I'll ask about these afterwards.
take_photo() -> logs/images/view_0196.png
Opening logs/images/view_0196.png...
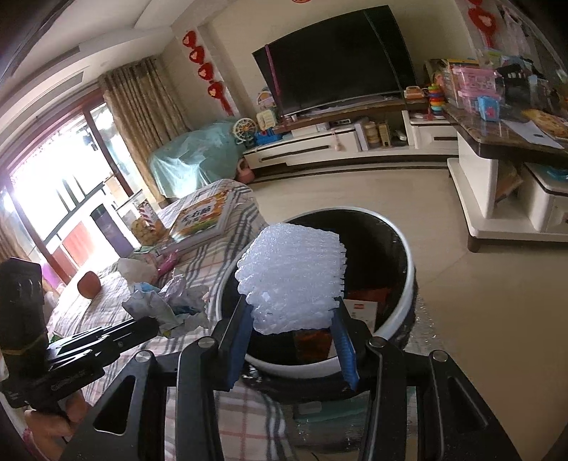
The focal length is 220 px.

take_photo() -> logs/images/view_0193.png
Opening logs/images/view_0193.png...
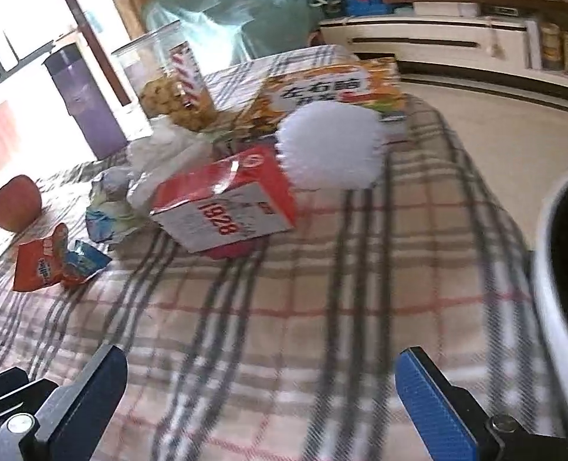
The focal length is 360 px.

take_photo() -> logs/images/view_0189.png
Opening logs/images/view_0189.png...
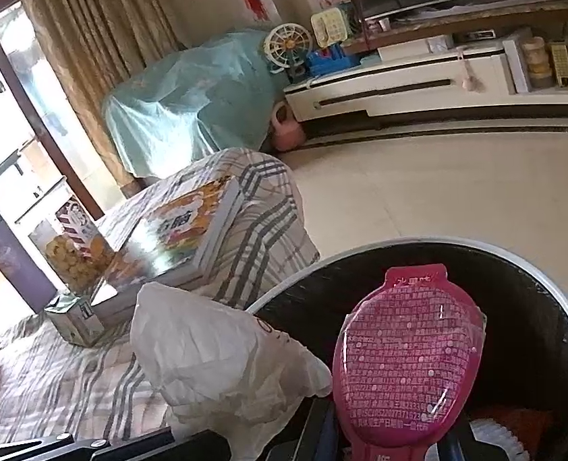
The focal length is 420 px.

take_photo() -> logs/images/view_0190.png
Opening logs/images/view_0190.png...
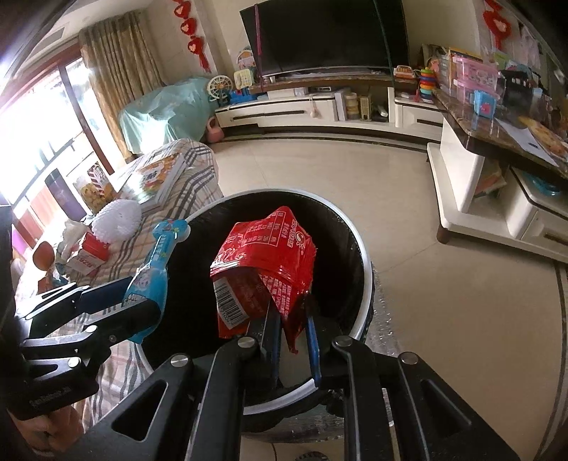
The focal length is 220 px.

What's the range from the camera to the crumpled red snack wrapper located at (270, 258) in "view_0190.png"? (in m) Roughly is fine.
It's 0.1 m away.
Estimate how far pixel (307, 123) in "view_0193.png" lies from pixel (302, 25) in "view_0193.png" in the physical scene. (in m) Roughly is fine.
My estimate is 1.8 m.
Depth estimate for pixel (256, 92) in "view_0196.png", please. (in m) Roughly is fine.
Roughly 1.9 m.
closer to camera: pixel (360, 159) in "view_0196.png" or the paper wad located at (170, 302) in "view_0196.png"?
The paper wad located at (170, 302) in "view_0196.png" is closest.
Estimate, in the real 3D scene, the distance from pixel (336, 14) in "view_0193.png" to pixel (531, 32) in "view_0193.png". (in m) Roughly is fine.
They're about 1.0 m apart.
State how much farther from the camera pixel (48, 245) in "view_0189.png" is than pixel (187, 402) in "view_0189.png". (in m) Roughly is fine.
Around 0.4 m, I think.
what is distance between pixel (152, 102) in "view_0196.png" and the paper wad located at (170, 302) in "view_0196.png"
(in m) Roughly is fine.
Estimated: 2.9 m.
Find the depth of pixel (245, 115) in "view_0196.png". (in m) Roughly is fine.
About 2.1 m.
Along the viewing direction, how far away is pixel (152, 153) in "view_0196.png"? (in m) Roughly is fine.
Roughly 2.1 m.
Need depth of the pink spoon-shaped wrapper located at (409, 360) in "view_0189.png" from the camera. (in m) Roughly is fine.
It's about 0.1 m away.
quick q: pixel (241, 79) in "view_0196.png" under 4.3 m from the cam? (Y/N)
Y
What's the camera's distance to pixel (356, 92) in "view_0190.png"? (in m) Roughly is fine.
1.2 m, roughly.
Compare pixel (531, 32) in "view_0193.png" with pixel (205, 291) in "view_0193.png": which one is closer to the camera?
The closer one is pixel (205, 291) in "view_0193.png".
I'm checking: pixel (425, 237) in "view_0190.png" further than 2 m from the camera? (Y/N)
N
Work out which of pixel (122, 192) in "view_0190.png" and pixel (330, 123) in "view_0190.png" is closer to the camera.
It looks like pixel (122, 192) in "view_0190.png" is nearer.
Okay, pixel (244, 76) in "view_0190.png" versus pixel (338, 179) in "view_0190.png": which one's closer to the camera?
Looks like pixel (338, 179) in "view_0190.png".
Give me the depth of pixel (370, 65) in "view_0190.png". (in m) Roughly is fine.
Depth: 1.0 m.
